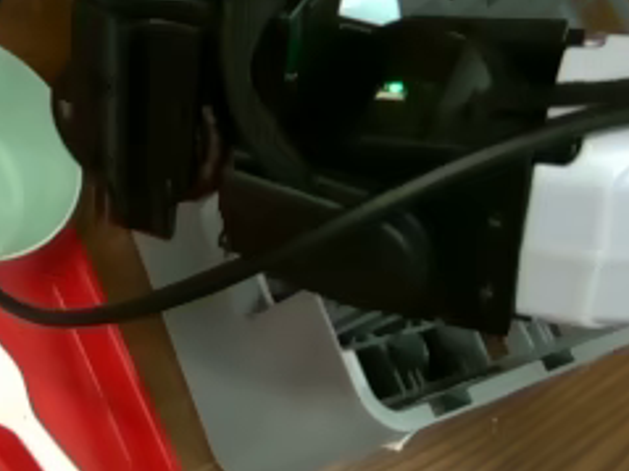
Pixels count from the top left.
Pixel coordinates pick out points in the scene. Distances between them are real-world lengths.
Next, the distance between point (548, 424) and point (151, 106). A rough figure will do. -> 466 mm
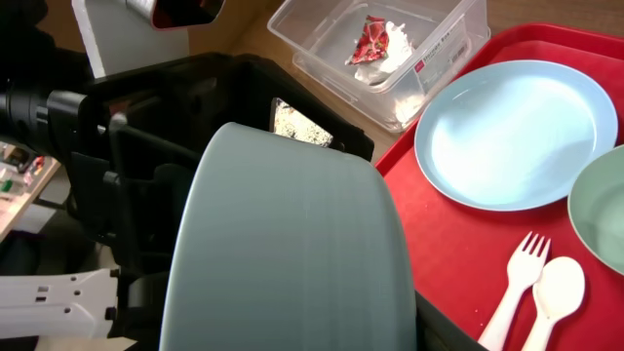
Next, the distance between point (484, 30) and point (526, 137). A rough figure will do. -> 153 mm
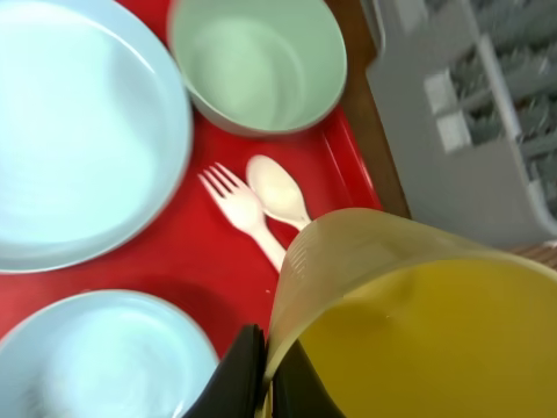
Next, the distance between point (399, 307) and point (284, 55). A rough figure will do. -> 224 mm
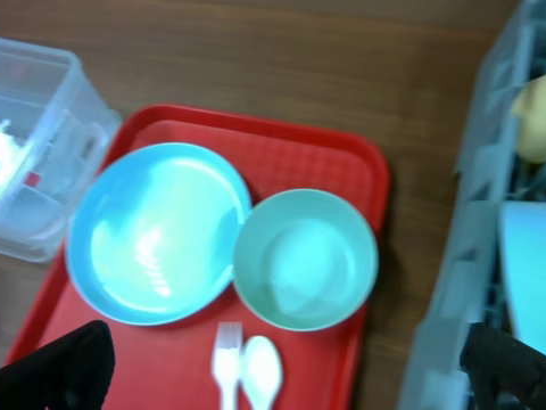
Next, the distance between point (132, 178) and point (337, 107). A rough figure will do. -> 240 mm
